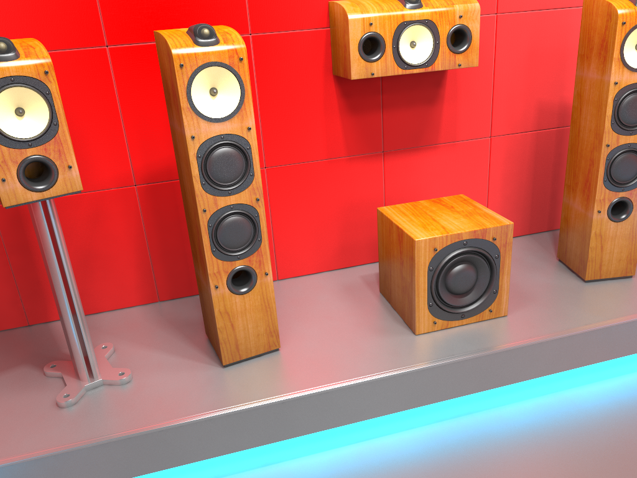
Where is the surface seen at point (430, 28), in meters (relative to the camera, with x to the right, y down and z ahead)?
(0.39, -0.74, 1.93)

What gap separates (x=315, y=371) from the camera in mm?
1761

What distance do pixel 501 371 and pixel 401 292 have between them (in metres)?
0.42

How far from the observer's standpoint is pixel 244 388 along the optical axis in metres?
1.71

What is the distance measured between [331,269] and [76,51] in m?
1.30

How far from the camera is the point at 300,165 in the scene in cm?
223

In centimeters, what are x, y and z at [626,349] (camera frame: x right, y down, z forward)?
(109, 39, 195)

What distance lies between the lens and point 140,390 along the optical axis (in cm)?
173

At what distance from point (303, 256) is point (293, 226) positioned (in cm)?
15

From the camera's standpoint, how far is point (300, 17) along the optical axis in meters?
2.03

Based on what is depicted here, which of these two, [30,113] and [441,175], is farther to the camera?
[441,175]

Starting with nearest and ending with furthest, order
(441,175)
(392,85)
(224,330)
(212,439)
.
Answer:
1. (212,439)
2. (224,330)
3. (392,85)
4. (441,175)

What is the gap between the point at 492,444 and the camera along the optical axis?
69.1 inches

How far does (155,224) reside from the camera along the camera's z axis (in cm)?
216

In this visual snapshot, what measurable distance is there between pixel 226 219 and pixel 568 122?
5.58ft

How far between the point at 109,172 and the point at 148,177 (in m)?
0.14

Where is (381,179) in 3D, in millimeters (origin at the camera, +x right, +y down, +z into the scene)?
(268, -252, 2344)

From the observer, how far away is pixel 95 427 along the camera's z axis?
1589 mm

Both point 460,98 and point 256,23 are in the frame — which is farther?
point 460,98

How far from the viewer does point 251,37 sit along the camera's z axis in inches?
79.2

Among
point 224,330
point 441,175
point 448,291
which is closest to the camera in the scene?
point 224,330

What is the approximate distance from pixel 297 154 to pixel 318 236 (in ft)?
1.22

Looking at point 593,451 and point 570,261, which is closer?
point 593,451
